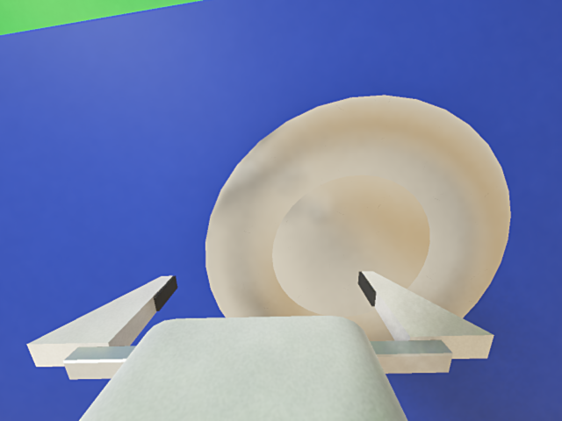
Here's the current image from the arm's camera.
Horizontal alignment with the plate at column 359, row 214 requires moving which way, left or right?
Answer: Right
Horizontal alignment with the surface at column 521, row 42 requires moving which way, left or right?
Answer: Right
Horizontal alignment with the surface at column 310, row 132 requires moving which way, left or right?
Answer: Right
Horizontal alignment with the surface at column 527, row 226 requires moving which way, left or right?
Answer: Right
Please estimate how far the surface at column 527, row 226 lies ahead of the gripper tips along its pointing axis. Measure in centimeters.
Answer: 6.4 cm
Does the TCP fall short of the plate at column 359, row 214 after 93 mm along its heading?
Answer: No
